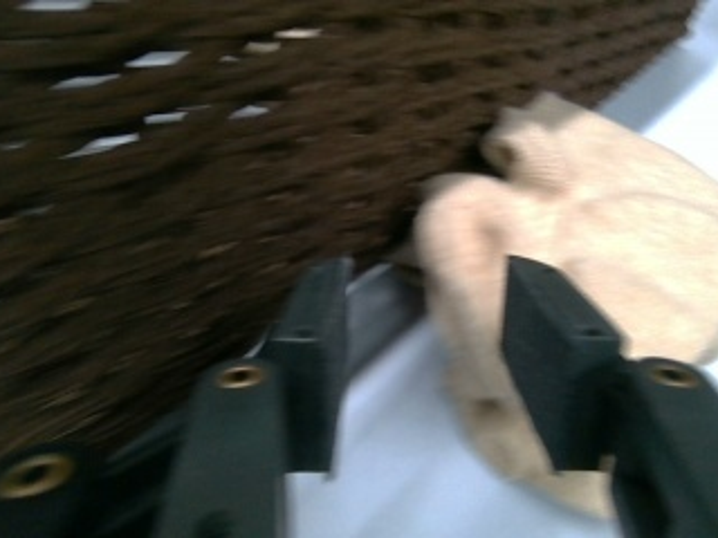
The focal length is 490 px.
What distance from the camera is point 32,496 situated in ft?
0.177

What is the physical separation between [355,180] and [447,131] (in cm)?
3.8

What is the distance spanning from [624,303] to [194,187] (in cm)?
11.0

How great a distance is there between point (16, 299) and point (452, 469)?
0.112 m

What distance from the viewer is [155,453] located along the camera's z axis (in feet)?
0.210

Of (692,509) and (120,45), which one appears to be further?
(120,45)

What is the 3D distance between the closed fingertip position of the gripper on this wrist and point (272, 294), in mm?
45

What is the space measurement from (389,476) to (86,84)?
117 millimetres

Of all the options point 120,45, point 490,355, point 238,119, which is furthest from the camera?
point 490,355

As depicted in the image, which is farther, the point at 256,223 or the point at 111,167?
the point at 256,223

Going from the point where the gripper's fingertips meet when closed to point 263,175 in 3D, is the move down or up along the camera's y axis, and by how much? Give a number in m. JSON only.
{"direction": "up", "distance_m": 0.028}

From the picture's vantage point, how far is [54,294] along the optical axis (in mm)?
91

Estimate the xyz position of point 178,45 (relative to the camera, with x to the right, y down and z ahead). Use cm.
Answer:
(-2.9, -3.6, 8.0)

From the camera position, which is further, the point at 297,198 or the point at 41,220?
the point at 297,198

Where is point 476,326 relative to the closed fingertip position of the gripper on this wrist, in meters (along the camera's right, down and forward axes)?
(0.015, 0.006, 0.004)

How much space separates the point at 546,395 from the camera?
0.258 ft

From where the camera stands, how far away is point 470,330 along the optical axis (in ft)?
0.391

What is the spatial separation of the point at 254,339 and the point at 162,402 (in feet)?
0.096

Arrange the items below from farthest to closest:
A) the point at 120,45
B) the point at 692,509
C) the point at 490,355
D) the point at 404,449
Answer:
the point at 404,449 → the point at 490,355 → the point at 120,45 → the point at 692,509

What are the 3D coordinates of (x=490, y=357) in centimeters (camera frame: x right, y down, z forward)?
(3.2, 2.1, 11.6)

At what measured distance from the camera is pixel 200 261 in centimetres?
11.2

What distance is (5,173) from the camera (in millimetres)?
73

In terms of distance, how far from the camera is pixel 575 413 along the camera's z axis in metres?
0.073

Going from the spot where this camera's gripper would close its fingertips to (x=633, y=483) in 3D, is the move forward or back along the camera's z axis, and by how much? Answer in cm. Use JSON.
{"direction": "back", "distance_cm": 4.7}

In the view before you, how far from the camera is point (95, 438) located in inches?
4.71

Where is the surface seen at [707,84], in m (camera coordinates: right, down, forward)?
(0.192, -0.102, 0.259)

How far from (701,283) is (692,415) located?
0.107 m
